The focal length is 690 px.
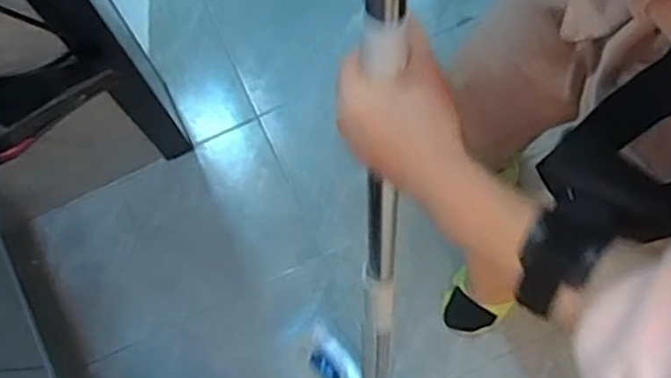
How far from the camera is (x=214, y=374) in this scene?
4.302 feet

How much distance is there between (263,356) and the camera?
1328mm

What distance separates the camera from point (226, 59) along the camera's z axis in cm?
144.3

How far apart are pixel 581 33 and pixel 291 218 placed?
0.91 meters

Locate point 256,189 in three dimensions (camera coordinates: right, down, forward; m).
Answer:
(-0.157, 0.001, 1.356)

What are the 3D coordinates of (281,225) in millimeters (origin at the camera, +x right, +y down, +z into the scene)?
(-107, 72, 1343)

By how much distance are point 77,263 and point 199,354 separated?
291 millimetres

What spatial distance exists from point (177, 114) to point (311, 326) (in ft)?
1.63

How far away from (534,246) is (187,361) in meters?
1.06

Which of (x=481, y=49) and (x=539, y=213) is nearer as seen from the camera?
(x=539, y=213)

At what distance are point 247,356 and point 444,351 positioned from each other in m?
0.38

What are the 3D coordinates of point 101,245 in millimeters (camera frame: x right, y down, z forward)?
(-446, 107, 1287)

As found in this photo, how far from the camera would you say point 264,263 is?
133.8 centimetres

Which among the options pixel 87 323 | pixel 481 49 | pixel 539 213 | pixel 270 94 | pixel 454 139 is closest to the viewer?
pixel 539 213

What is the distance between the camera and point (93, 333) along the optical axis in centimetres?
126.5

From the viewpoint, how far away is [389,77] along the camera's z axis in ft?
1.38

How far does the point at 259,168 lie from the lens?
1.36 m

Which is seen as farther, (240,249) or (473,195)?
(240,249)

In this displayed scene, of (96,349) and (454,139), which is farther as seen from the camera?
(96,349)

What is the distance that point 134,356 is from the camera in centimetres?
128.3

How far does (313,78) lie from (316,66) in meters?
0.03

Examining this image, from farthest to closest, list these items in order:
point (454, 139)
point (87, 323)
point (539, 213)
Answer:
point (87, 323), point (454, 139), point (539, 213)

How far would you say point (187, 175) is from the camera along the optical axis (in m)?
1.35
